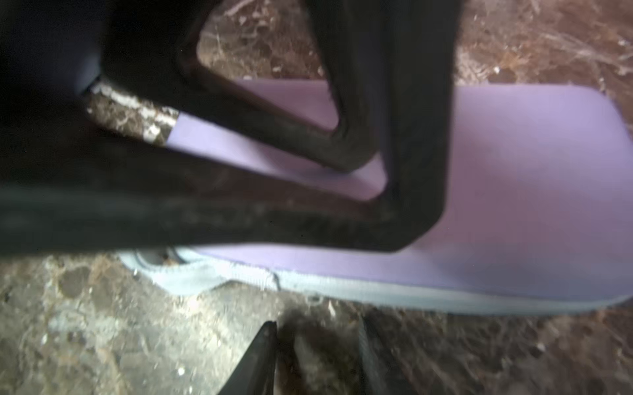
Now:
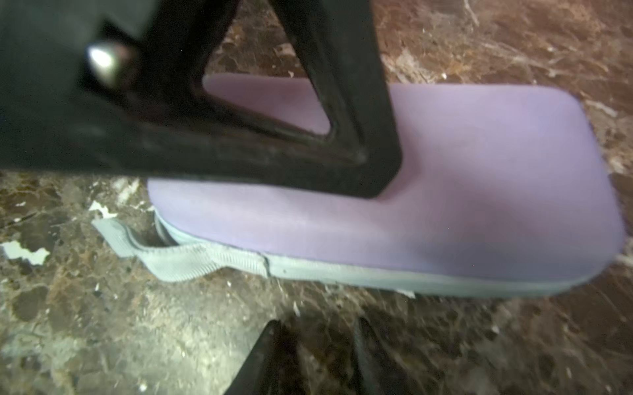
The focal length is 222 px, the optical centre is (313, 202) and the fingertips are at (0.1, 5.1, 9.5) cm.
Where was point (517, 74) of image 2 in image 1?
[580, 70]
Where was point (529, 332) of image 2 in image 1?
[579, 353]
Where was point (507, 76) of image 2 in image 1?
[569, 73]
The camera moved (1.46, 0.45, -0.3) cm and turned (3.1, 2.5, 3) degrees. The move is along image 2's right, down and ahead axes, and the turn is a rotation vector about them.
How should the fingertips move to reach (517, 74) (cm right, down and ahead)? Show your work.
In image 1: (580, 70)
Lens distortion: small
With the camera's turn undone = (580, 70) rotated by (-3.1, -2.5, -3) degrees = (544, 79)
Parallax in x = 544 - 517 = 27 px
Pixels from centre = 544 - 313 = 231 px
Depth = (focal length × move right - pixels from centre × move ahead) / parallax = (222 × 1.46 - 231 × (-0.3)) / 27 = (324.12 - (-69.3)) / 27 = 393.42 / 27 = 14.6 cm
Right of the camera ≈ 13.4 cm
Down from the camera ≈ -7.9 cm
From the fingertips = (right, down, depth) - fingertips = (13.4, -7.9, 14.6) - (0.1, 5.1, 9.5) = (13.3, -13.0, 5.1) cm
Between the fingers? no
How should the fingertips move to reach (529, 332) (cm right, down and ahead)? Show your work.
In image 1: (579, 353)
Lens distortion: small
With the camera's turn undone = (579, 353) rotated by (-3.1, -2.5, -3) degrees = (573, 349)
Parallax in x = 573 - 529 = 44 px
Pixels from centre = 573 - 313 = 260 px
Depth = (focal length × move right - pixels from centre × move ahead) / parallax = (222 × 1.46 - 260 × (-0.3)) / 44 = (324.12 - (-78)) / 44 = 402.12 / 44 = 9.1 cm
Right of the camera ≈ 9.0 cm
Down from the camera ≈ 5.0 cm
From the fingertips = (right, down, depth) - fingertips = (9.0, 5.0, 9.1) - (0.1, 5.1, 9.5) = (8.9, -0.1, -0.4) cm
Between the fingers? no
